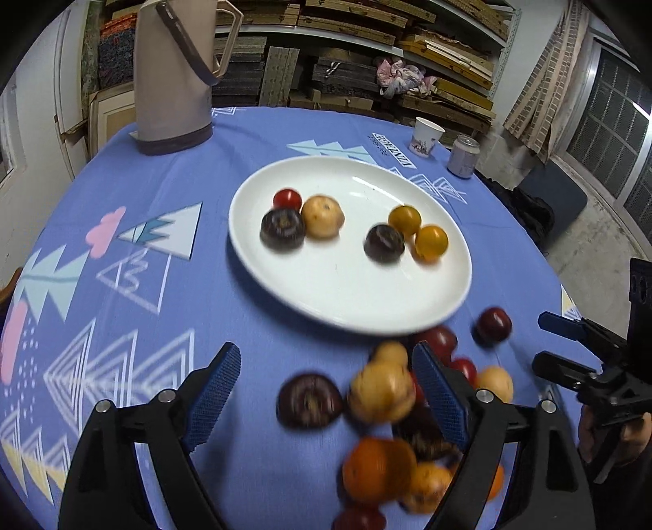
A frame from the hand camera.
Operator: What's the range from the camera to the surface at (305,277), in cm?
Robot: 22.0 cm
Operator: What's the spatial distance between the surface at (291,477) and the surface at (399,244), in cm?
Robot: 22.4 cm
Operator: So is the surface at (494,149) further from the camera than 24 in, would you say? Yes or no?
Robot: yes
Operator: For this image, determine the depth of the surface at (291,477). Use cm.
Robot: 12.4 cm
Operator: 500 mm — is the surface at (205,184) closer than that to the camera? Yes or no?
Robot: yes
